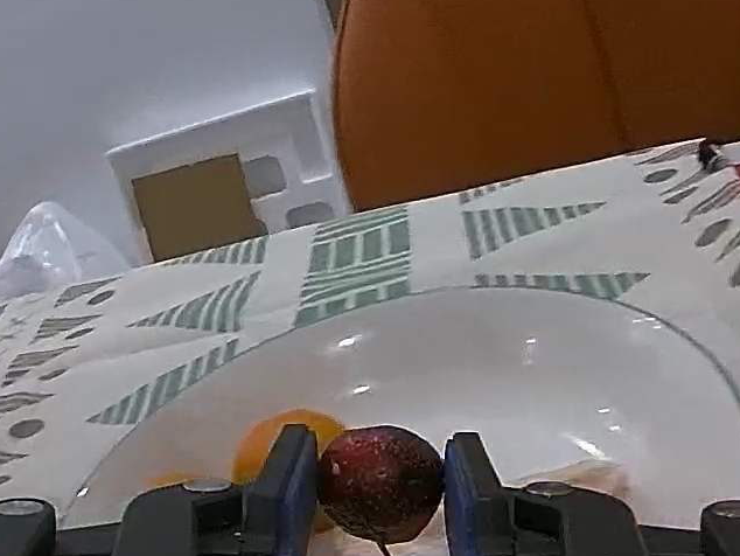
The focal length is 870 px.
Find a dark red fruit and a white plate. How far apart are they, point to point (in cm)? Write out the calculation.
Dark red fruit: at (377, 478), depth ~ 12.3 cm
White plate: at (559, 377), depth ~ 28.6 cm
Difference across the image ~ 6.0 cm
Depth difference = 28.6 - 12.3 = 16.3 cm
Straight-line distance = sqrt(difference across the image**2 + depth difference**2) = sqrt(6.0**2 + 16.3**2) = 17.4 cm
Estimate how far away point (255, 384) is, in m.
0.318
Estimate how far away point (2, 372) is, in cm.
46.2
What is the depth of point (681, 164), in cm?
45.8
